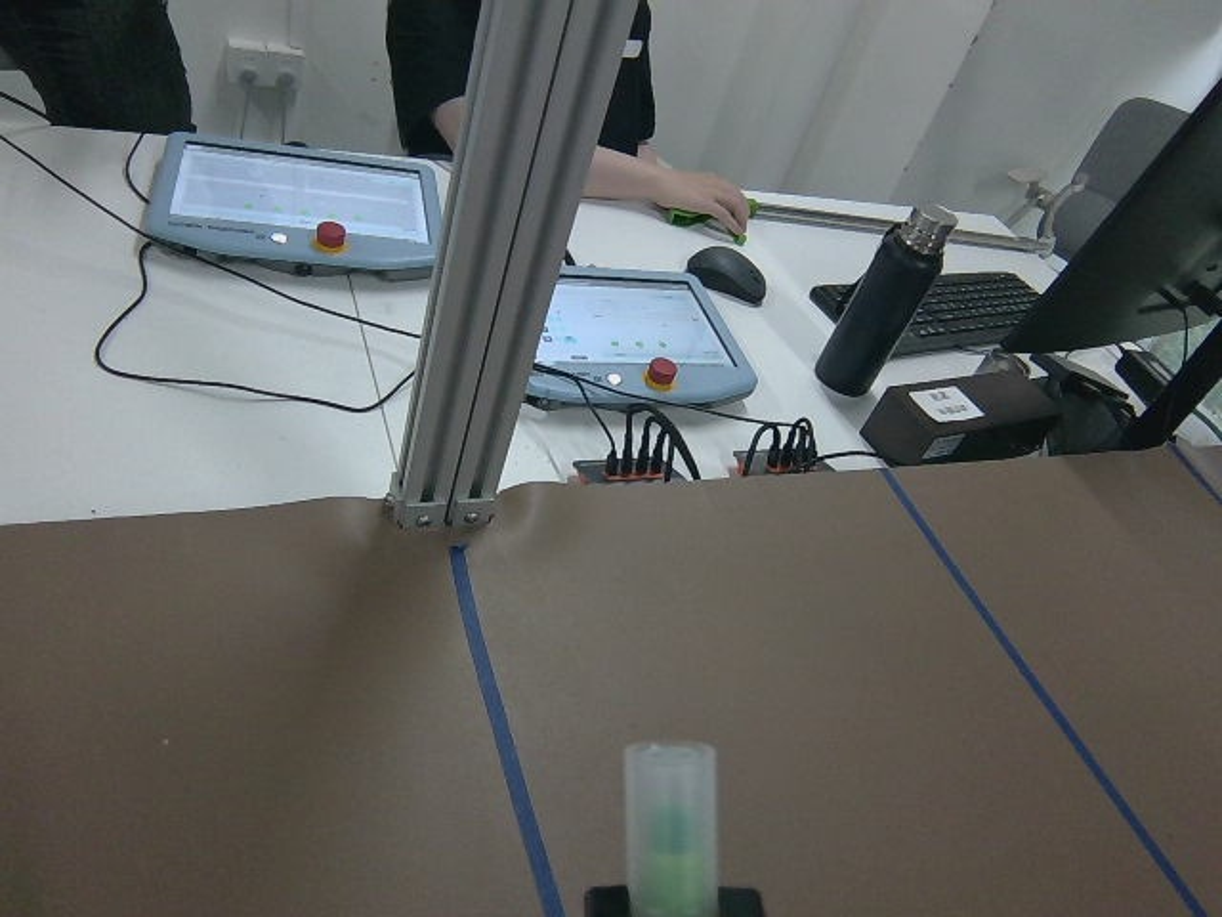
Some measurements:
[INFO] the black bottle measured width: 2.8 inches
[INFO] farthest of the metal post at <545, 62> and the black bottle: the black bottle
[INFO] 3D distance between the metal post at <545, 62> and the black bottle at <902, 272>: 25.7 inches
